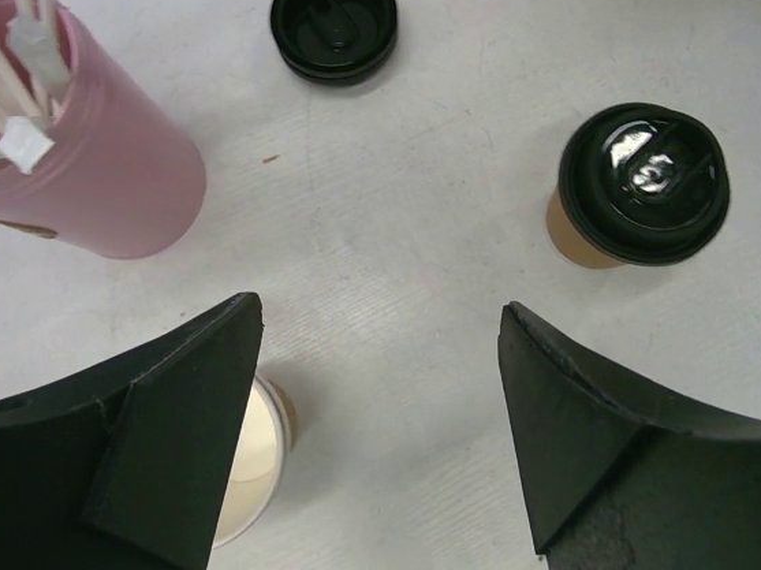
<question>To widen the gap between the takeout coffee and the lidless brown cup by nudging only the lidless brown cup, which side of the lidless brown cup do you touch, right or left, in the camera's view?
A) left B) right</question>
<answer>B)</answer>
<question>Using screen coordinates where y increases downward, is the dy needed to move a cursor from the takeout coffee to the lidless brown cup negative or positive?
A) negative B) positive</question>
<answer>B)</answer>
<question>In this photo, which edge of the lidless brown cup faces toward the takeout coffee: left or right?
A) left B) right</question>
<answer>B)</answer>
<question>Viewed upside down, would the takeout coffee look higher in the photo than the lidless brown cup?
A) no B) yes</question>
<answer>A)</answer>
